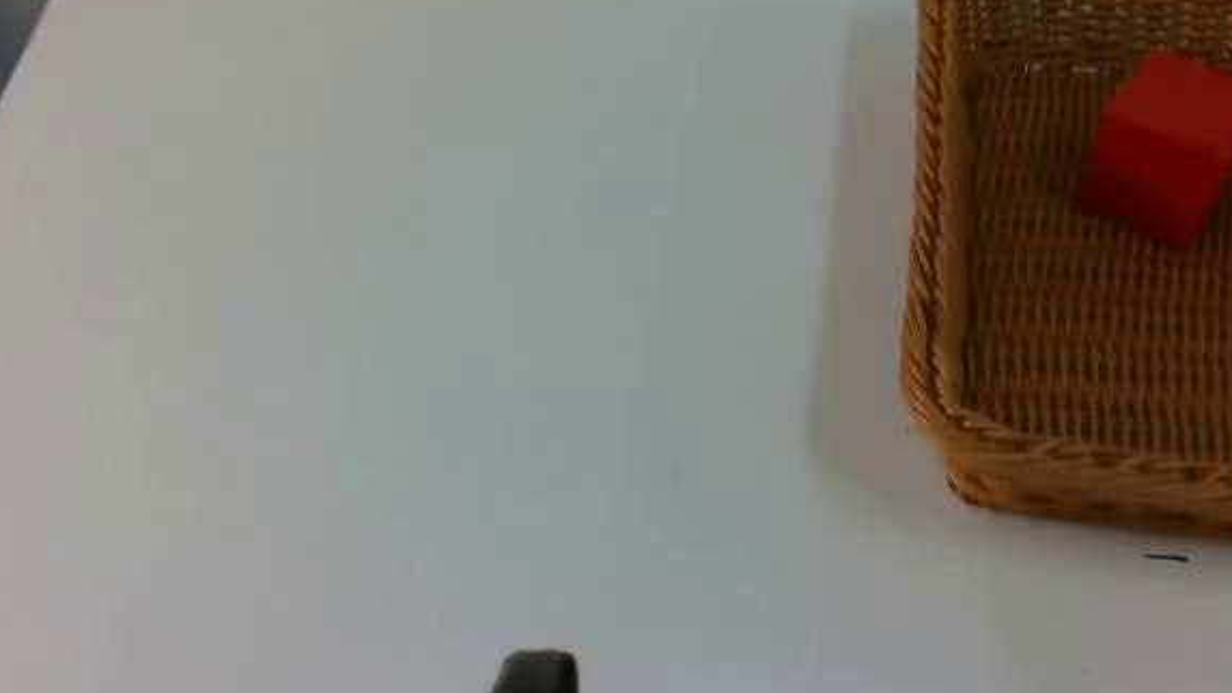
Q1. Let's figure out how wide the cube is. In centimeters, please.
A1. 4.9

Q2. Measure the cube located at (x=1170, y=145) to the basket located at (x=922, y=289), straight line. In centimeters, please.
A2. 12.3

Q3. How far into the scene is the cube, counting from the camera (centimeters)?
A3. 48.8

